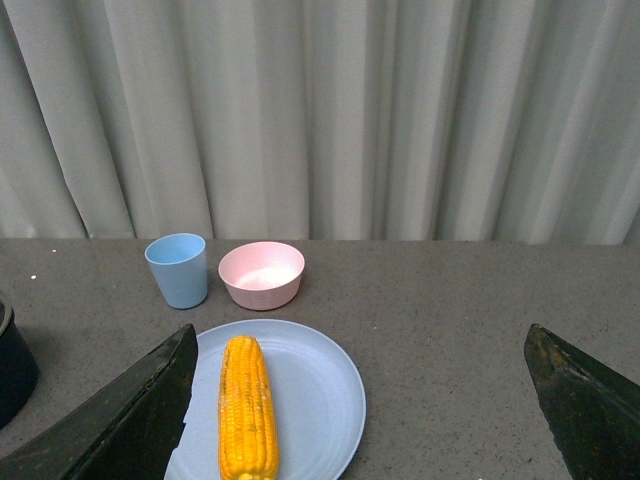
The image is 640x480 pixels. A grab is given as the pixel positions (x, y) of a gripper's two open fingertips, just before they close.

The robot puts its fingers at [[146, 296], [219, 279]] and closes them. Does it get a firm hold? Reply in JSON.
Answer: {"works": false, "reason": "slips"}

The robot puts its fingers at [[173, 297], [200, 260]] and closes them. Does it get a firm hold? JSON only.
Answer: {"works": false, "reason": "finger_hits_object"}

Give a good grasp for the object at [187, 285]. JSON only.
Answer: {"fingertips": [[144, 274], [213, 259]]}

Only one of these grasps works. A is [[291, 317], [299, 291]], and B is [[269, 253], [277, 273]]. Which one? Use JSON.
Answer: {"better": "B", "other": "finger_hits_object"}

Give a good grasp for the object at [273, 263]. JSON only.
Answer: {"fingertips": [[277, 278], [318, 277]]}

